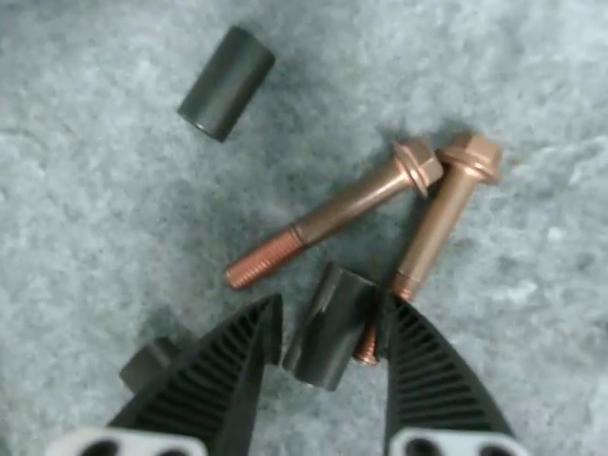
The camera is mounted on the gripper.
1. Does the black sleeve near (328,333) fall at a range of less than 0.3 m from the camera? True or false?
True
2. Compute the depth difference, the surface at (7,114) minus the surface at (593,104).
Subtracting the depth of the surface at (593,104) from that of the surface at (7,114) gives 0.038 m.
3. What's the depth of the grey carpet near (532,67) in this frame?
The camera depth at the grey carpet near (532,67) is 0.128 m.
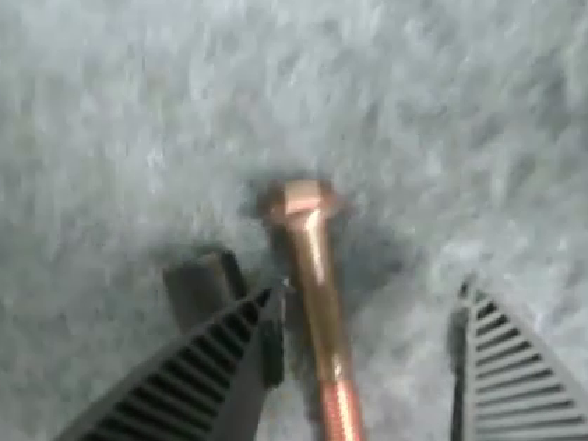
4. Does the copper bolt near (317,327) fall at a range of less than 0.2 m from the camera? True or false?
True
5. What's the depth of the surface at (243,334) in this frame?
The camera depth at the surface at (243,334) is 0.118 m.
